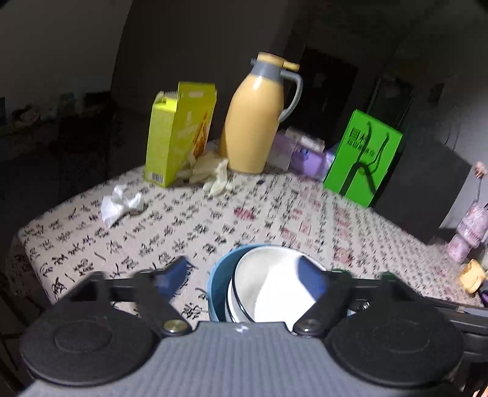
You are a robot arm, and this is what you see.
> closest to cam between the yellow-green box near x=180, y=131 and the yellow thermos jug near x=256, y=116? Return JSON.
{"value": "yellow-green box"}
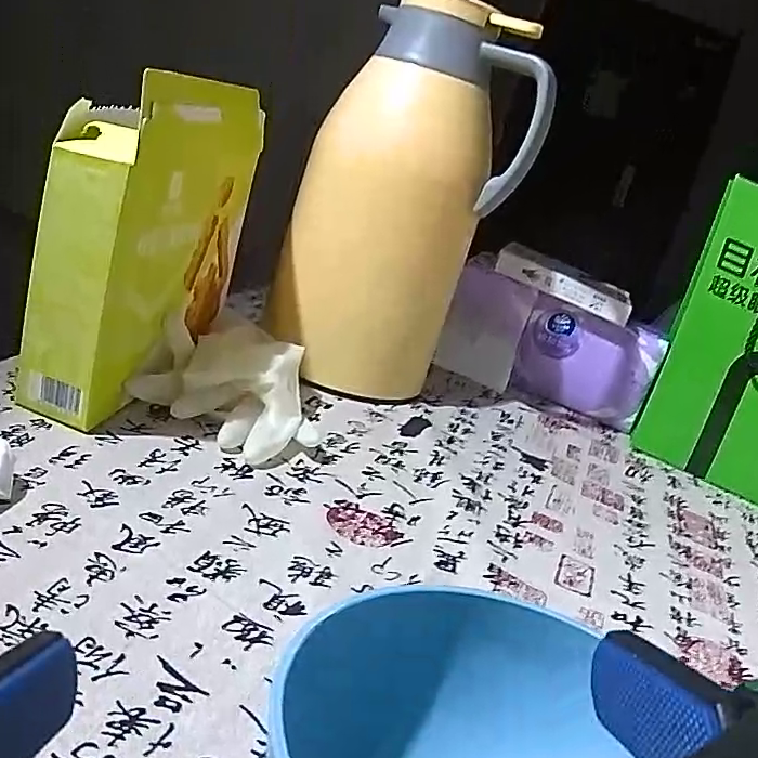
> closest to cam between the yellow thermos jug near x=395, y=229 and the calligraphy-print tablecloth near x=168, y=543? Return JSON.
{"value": "calligraphy-print tablecloth"}
